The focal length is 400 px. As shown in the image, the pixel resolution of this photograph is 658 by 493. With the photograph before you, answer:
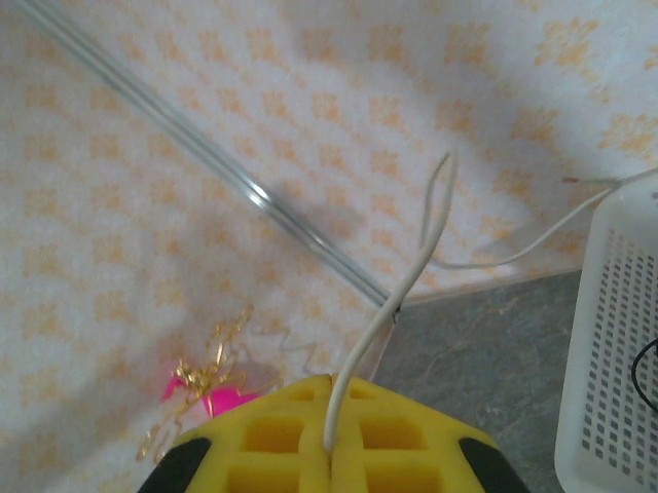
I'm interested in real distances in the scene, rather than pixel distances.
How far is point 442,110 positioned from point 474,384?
385 mm

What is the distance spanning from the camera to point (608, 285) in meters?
0.411

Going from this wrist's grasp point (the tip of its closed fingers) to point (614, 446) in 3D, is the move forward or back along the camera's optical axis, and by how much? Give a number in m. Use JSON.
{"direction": "forward", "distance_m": 0.241}

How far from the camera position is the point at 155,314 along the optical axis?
0.685 m

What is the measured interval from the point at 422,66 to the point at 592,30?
17.2 cm

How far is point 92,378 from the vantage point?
24.27 inches

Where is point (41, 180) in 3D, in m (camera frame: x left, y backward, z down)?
(0.473, -0.646, -0.102)

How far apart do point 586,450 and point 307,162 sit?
553mm

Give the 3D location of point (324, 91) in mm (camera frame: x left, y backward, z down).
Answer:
(12, -570, -215)

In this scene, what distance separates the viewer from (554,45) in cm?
39.4

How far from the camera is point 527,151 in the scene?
496 millimetres

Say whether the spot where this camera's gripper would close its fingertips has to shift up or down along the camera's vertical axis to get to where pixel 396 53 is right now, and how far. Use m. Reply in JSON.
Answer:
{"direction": "up", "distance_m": 0.262}

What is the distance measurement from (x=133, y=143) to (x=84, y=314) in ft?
1.036

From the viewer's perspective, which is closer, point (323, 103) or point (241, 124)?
point (323, 103)

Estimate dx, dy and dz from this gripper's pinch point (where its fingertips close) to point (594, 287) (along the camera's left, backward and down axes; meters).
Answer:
(-0.266, -0.312, 0.009)

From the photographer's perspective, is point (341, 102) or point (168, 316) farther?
point (168, 316)

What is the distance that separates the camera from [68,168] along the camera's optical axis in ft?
2.197

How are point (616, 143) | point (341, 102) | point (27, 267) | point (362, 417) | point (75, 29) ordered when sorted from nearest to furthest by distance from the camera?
point (362, 417), point (616, 143), point (341, 102), point (27, 267), point (75, 29)

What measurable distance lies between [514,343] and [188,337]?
0.530 metres

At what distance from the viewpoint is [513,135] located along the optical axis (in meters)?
0.487

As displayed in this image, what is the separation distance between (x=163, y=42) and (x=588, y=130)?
62.0cm

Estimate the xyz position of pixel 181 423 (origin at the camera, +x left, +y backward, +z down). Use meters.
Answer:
(0.251, -0.660, 0.299)

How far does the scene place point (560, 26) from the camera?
1.247 feet

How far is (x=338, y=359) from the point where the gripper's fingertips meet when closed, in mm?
781

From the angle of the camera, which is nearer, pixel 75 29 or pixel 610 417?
pixel 610 417

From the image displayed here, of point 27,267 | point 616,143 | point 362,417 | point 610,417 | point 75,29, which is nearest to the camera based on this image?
point 362,417

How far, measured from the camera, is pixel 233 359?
732 millimetres
